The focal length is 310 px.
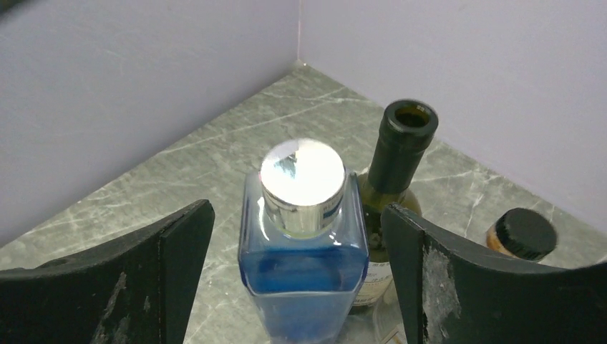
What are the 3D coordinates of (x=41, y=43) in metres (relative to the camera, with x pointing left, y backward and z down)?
(0.313, -0.359, -0.148)

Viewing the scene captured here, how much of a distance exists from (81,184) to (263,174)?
1.632 feet

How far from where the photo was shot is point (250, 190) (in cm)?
15.8

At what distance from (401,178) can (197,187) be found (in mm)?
380

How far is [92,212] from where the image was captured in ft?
1.513

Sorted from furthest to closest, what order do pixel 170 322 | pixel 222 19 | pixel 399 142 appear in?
1. pixel 222 19
2. pixel 399 142
3. pixel 170 322

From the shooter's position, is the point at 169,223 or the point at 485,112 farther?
the point at 485,112

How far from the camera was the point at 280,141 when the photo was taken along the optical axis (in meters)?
0.553

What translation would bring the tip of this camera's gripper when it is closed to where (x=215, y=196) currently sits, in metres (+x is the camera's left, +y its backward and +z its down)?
(0.141, -0.333, 0.021)

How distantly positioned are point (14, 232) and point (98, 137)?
0.574 feet

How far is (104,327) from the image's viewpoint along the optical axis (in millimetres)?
72

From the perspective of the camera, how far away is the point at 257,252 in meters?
0.136

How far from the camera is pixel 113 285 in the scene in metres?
0.075

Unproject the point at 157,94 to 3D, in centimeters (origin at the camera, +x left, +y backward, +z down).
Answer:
(24.8, -50.6, -12.5)

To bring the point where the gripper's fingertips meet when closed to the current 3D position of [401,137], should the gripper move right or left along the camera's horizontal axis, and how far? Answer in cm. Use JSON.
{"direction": "right", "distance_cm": 5.6}

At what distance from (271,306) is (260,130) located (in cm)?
43.7

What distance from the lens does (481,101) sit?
476 mm

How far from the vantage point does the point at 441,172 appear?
515 mm

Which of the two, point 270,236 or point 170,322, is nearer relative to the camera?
point 170,322

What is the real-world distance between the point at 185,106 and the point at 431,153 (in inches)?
17.55

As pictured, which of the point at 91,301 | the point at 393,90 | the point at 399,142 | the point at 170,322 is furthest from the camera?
the point at 393,90

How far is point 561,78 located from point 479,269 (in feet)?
1.477

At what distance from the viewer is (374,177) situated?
0.207 metres

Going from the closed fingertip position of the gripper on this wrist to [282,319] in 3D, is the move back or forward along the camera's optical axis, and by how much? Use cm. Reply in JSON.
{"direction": "forward", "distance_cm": 3.9}

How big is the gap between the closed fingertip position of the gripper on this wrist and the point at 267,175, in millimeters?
35

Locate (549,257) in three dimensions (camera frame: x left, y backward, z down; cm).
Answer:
(-33.2, -42.5, 12.0)
